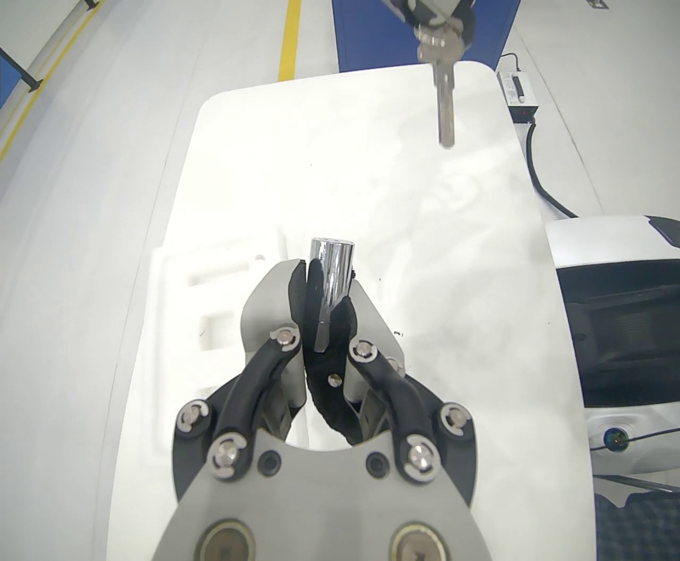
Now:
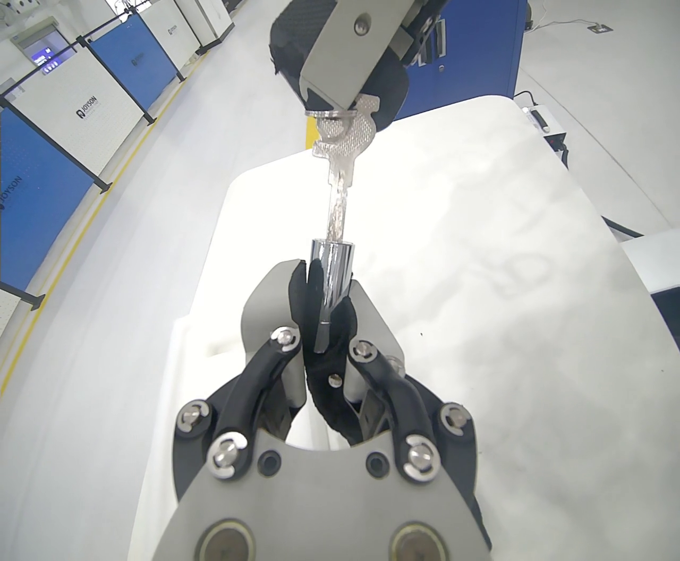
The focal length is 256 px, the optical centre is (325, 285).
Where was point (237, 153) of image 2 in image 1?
[197, 59]
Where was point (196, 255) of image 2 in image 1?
[148, 178]
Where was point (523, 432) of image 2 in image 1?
[441, 354]
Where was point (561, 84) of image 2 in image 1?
[546, 53]
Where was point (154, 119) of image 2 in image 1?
[95, 3]
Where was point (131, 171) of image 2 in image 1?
[66, 66]
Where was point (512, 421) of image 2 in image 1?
[435, 347]
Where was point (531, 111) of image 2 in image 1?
[512, 77]
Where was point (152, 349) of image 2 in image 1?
[103, 277]
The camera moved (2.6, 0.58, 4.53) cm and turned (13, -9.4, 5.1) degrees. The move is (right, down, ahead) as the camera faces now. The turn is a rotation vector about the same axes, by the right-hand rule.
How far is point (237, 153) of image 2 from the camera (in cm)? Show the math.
Same point in image 1: (197, 59)
Lens distortion: too large to triangulate
Estimated depth ~ 203.5 cm
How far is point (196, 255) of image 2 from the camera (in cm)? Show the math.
Same point in image 1: (148, 178)
Lens distortion: too large to triangulate
Estimated depth ~ 155.1 cm
